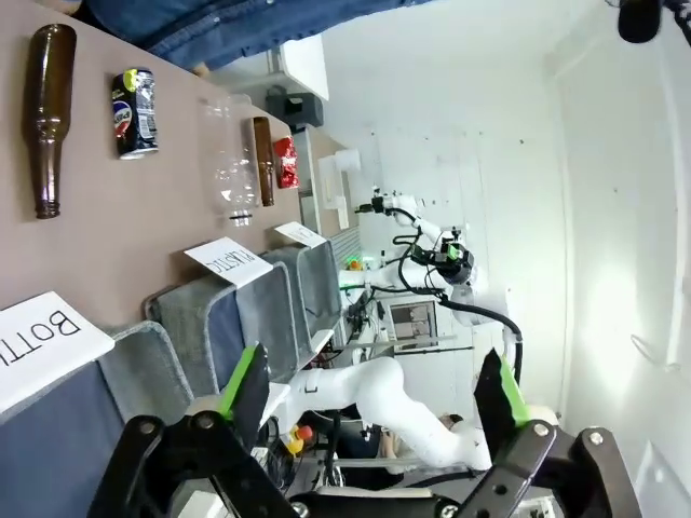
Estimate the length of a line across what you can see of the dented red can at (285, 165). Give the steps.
True size ≈ 12.7 cm
Edges: (283, 138), (288, 188)
Apparent size = √((288 − 283)² + (188 − 138)²) = 50 px
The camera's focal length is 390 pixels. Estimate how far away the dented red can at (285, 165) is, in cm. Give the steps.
Depth = focal length × true size ÷ apparent size = 390 × 12.7 ÷ 50 = 99.1 cm
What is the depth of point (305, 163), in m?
1.666
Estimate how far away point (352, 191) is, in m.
2.256
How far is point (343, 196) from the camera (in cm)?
209.0
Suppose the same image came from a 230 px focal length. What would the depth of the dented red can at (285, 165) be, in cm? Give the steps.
Depth = focal length × true size ÷ apparent size = 230 × 12.7 ÷ 50 = 58.4 cm
